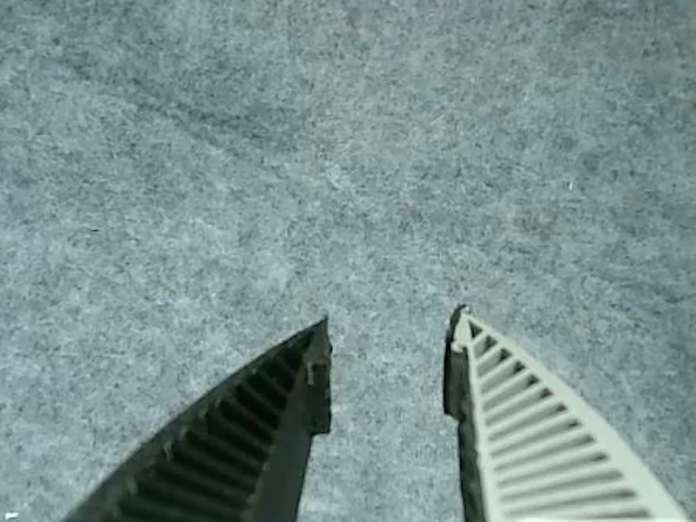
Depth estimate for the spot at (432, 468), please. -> 19.9 cm
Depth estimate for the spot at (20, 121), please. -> 20.6 cm
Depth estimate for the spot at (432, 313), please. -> 20.2 cm
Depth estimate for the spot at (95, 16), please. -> 20.8 cm
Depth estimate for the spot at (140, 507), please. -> 8.8 cm
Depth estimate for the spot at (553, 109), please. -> 20.6 cm
